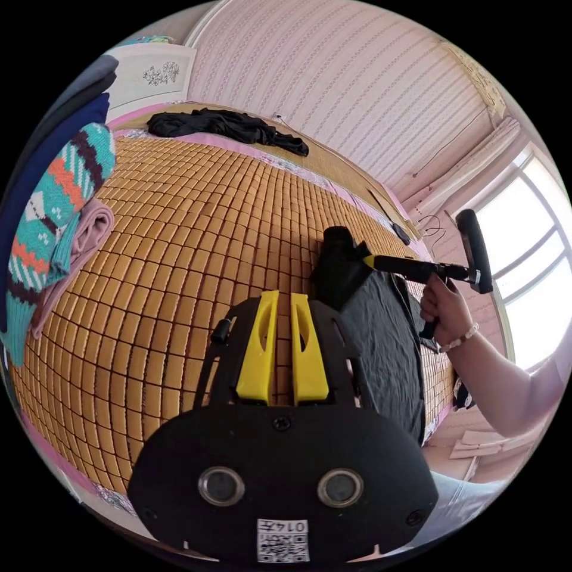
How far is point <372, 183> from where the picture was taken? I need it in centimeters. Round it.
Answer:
109 centimeters
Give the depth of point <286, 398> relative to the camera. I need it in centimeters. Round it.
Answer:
20 centimeters
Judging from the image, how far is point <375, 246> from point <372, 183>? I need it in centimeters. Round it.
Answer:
98 centimeters
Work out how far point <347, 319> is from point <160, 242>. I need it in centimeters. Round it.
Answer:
36 centimeters
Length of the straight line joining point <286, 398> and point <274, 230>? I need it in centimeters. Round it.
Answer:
30 centimeters
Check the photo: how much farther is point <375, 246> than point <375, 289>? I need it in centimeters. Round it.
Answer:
12 centimeters
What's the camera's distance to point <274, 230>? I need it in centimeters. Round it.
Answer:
33 centimeters
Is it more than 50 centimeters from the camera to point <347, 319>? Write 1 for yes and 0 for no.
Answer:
0
